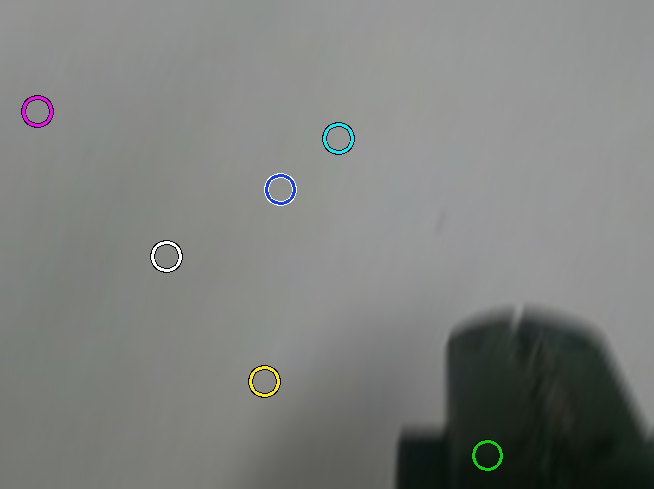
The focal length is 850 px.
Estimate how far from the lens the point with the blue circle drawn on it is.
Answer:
Depth: 13.8 cm.
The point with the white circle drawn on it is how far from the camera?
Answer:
About 13.2 cm from the camera.
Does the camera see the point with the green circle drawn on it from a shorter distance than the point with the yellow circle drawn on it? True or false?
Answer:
True.
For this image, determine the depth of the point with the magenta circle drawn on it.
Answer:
That's 14.0 cm.
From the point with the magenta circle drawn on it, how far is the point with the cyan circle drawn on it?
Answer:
It's about 4.6 cm.
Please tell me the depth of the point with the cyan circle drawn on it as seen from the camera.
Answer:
That's 14.3 cm.
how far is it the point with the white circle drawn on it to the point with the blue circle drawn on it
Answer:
Just about 2.1 cm.
